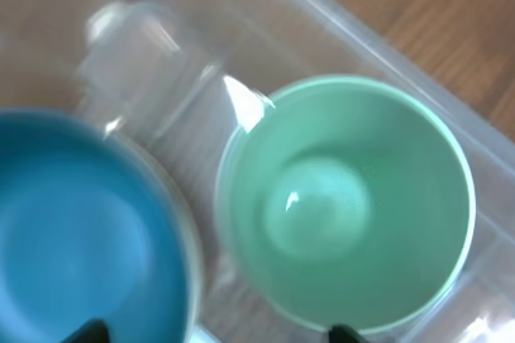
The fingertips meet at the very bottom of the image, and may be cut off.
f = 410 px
| L/R of the blue bowl at 27,232 w.r.t. gripper | Left |
| required lateral move for the container at 151,47 | Left |
| the container at 151,47 depth estimate | 28.4cm |
| the blue bowl at 27,232 distance from viewpoint | 25.6cm |
